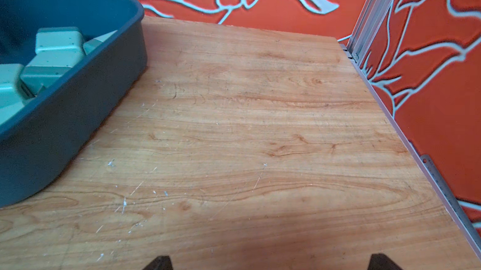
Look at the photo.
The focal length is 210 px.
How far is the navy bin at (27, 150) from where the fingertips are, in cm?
Estimated at 17.3 centimeters.
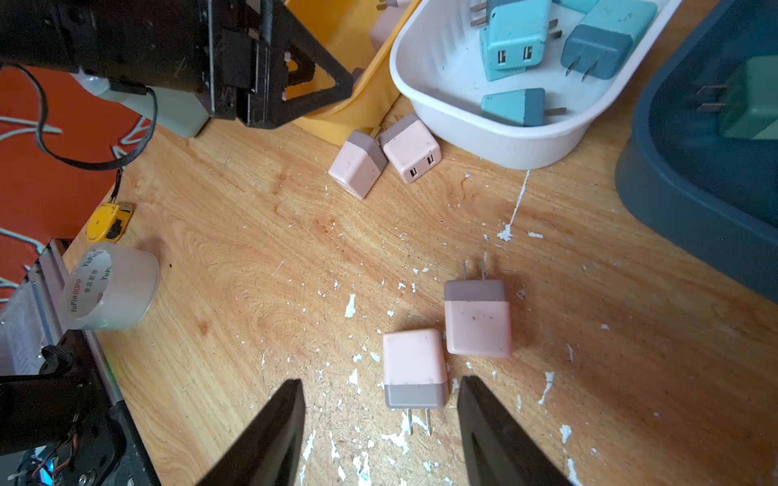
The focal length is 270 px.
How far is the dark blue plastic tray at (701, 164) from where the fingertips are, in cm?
Estimated at 24.8 centimeters.
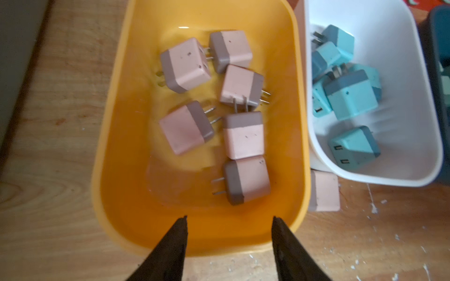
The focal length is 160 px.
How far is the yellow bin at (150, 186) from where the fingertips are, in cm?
Estimated at 10.7 centimeters.
